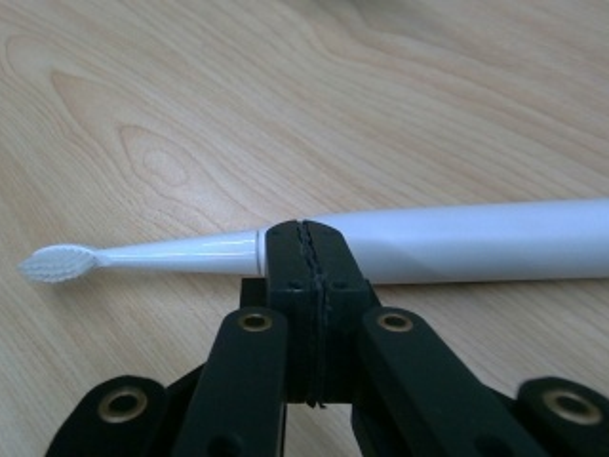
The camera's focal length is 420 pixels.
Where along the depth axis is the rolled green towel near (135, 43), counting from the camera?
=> I'd need a view that shows the rolled green towel, and this one doesn't.
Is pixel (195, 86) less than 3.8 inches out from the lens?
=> no
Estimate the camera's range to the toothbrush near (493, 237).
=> About 5.4 inches.
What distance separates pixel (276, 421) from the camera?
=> That's 2.0 inches.
